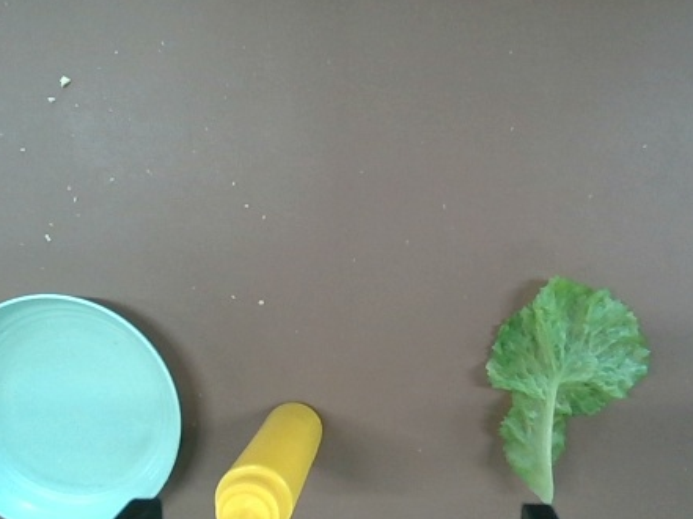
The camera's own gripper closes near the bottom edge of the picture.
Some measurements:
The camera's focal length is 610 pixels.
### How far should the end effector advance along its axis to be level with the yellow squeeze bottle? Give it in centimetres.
18.3 cm

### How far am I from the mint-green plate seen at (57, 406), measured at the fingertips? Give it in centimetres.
42.8 cm

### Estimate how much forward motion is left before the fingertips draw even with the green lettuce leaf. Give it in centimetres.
30.5 cm

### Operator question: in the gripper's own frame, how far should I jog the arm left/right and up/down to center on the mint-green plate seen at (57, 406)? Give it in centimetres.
left 26.0 cm; down 7.1 cm

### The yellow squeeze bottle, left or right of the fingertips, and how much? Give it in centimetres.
left 6.2 cm

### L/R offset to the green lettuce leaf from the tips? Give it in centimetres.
right 15.5 cm

